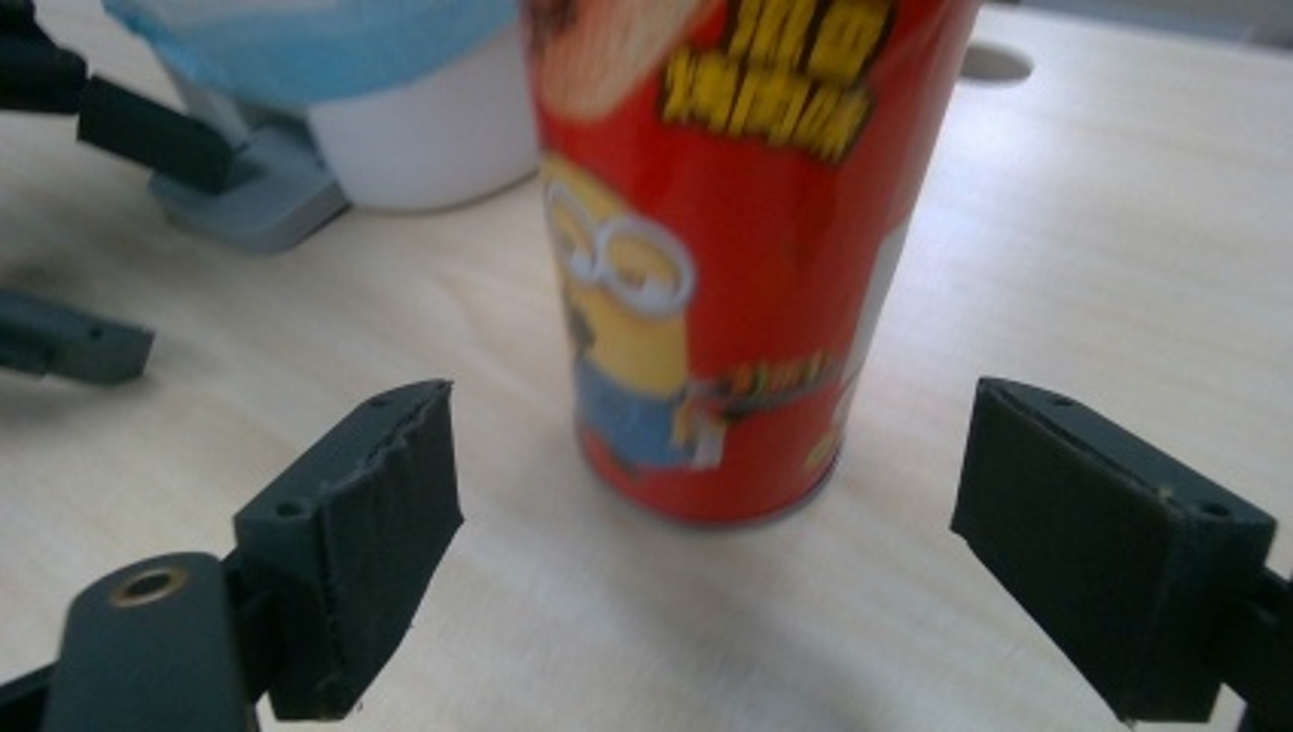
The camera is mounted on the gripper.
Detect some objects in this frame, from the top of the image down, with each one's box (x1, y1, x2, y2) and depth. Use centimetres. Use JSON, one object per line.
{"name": "red chip can", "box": [521, 0, 979, 525], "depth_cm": 8.9}
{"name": "white plastic container", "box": [305, 24, 537, 210], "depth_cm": 21.7}

